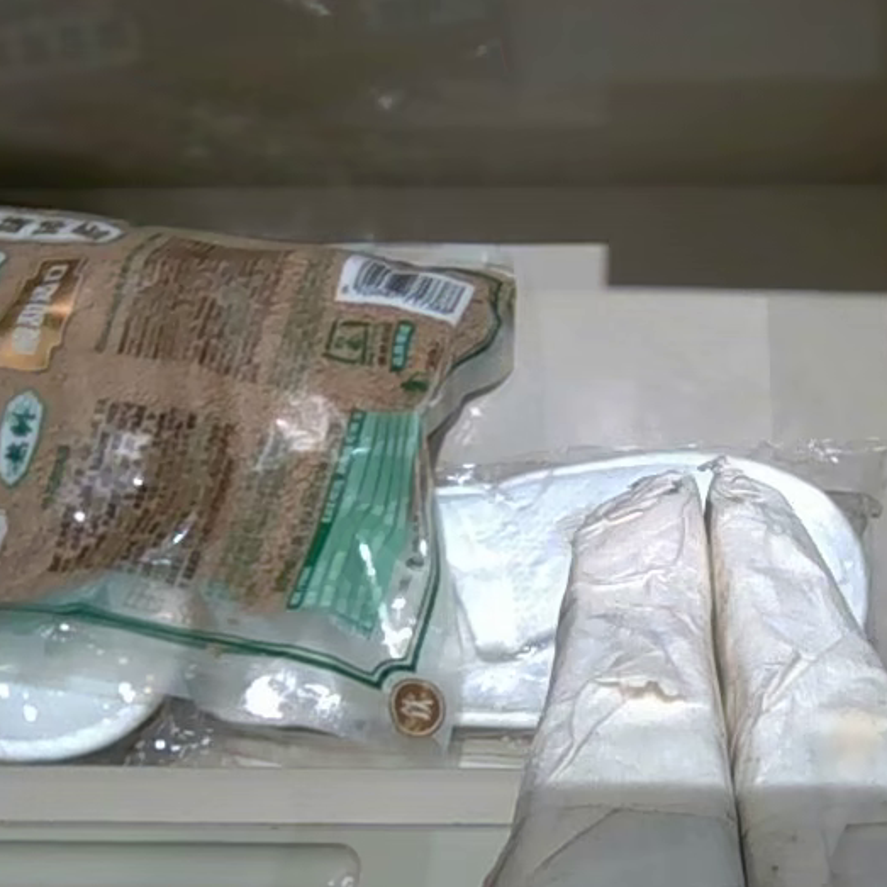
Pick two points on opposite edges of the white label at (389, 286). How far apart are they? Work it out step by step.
Actual size ≈ 5.3 cm
Edge pixels: (341, 277), (469, 302)
Apparent size = sqrt((469 - 341)^2 + (302 - 277)^2) = 130 px
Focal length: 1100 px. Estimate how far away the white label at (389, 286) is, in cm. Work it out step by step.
Depth = focal length * actual size / apparent size = 1100 * 5.3 / 130 = 44.8 cm
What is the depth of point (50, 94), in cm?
43.2
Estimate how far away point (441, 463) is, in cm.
46.1
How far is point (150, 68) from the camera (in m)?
0.414
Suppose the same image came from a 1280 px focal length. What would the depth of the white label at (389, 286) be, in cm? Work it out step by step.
Depth = focal length * actual size / apparent size = 1280 * 5.3 / 130 = 52.2 cm
